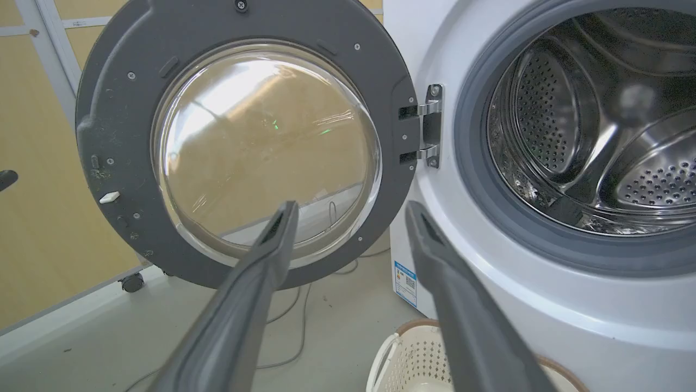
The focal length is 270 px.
Measured from the camera, the drum @ 588,125 is 57.4 cm away.
The image puts the door @ 109,109 at a depth of 29.3 cm.
Between the spot at 311,148 and the spot at 603,65, the object deeper in the scene is the spot at 603,65.
From the viewpoint of this photo, the spot at 631,132 is 51.9 cm away.
Between the spot at 603,65 and the door @ 109,109, the distance is 84.6 cm.
In camera coordinates, the spot at 342,72 has a depth of 35.8 cm.
